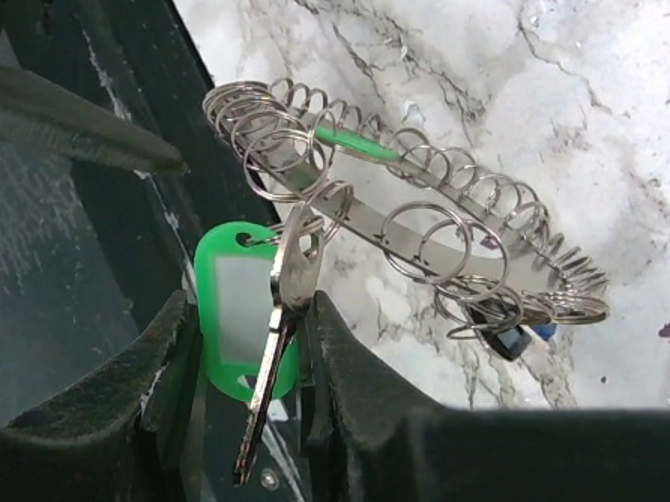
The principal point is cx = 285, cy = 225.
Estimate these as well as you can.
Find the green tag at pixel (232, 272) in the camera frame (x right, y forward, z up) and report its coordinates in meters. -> (-0.011, 0.122, -0.010)
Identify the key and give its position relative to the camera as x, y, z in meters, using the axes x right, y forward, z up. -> (0.002, 0.125, -0.009)
